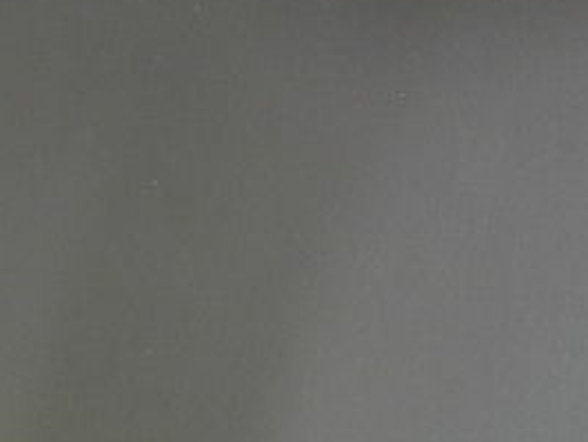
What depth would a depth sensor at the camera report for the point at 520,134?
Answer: Looks like 38.6 centimetres.
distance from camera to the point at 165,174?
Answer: Roughly 39.8 centimetres.
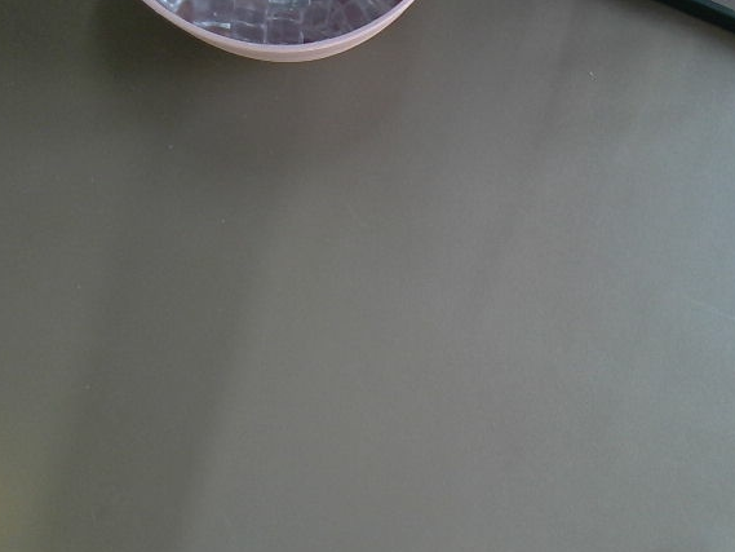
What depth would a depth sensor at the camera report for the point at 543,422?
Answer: Looks like 40.8 centimetres.
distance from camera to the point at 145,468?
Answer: Roughly 39.3 centimetres.
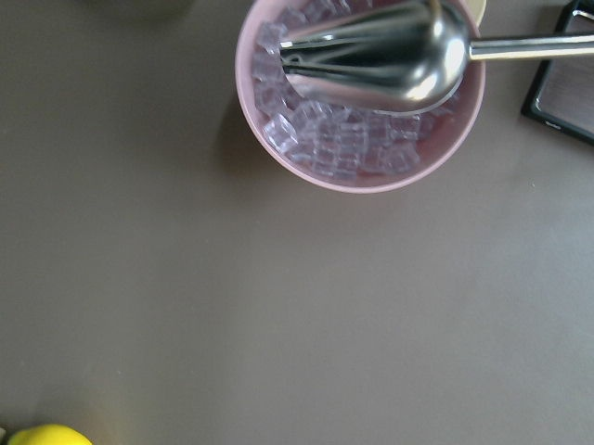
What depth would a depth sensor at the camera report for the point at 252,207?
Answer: Looks like 47.2 centimetres.
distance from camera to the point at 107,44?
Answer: Roughly 47.3 centimetres.
